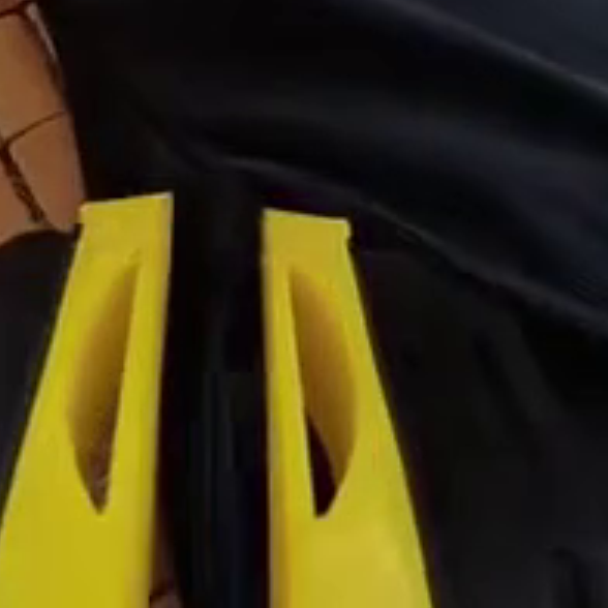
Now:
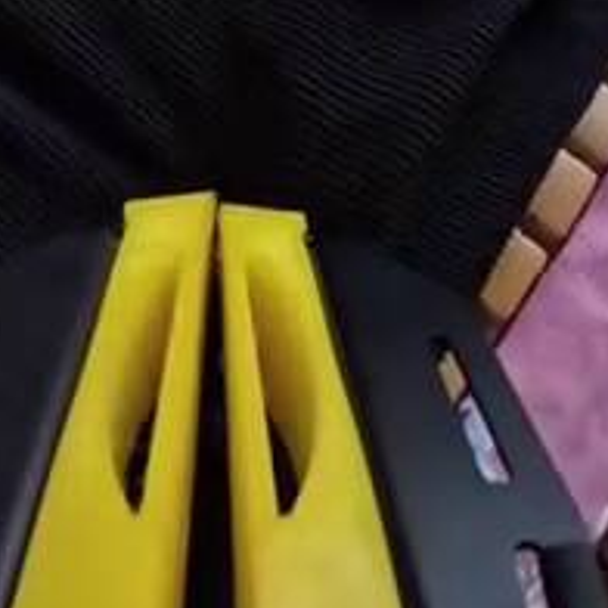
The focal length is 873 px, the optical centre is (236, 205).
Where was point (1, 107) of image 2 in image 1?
out of view
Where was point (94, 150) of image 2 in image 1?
out of view
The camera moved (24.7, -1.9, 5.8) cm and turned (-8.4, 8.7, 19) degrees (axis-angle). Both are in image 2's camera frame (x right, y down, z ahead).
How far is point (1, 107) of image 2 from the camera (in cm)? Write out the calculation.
In image 1: out of view, so can't triangulate
Depth ≈ 19.9 cm
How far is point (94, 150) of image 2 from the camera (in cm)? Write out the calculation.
In image 1: out of view, so can't triangulate
Depth ≈ 19.9 cm
